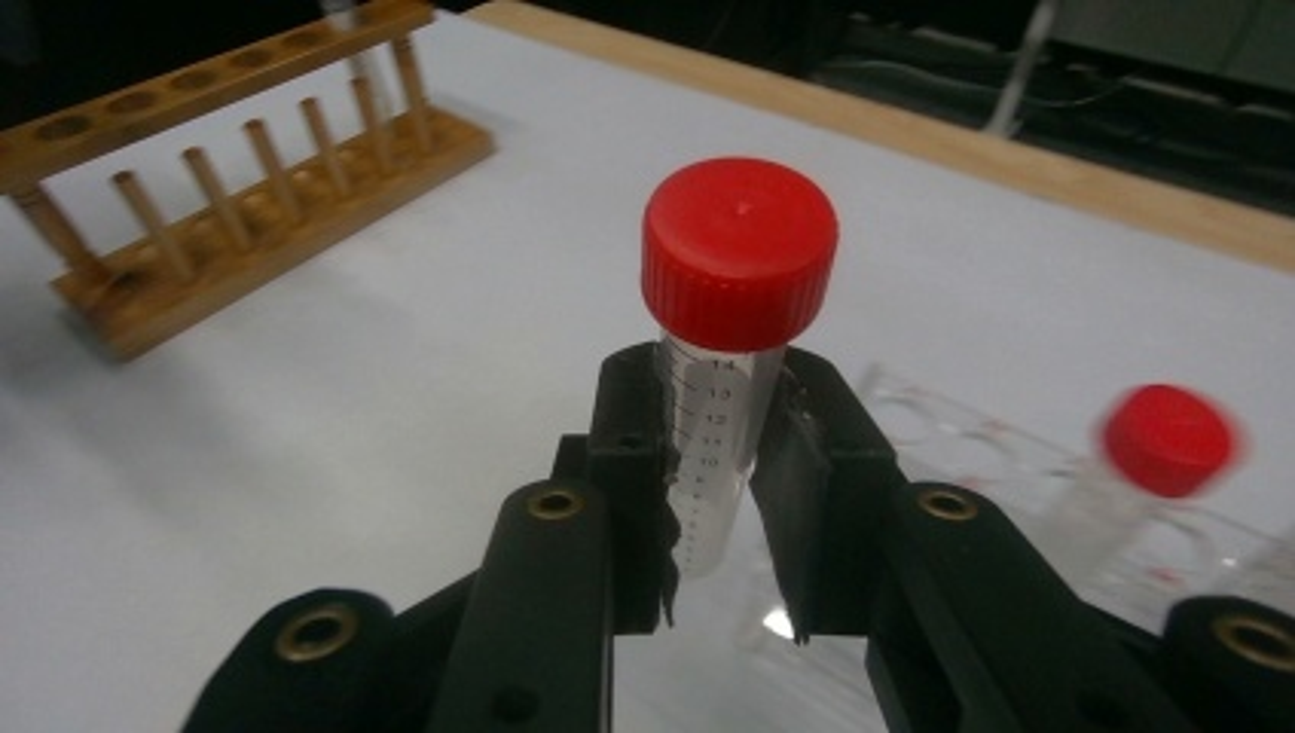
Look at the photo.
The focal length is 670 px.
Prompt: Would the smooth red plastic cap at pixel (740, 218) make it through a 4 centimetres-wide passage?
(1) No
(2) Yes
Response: 2

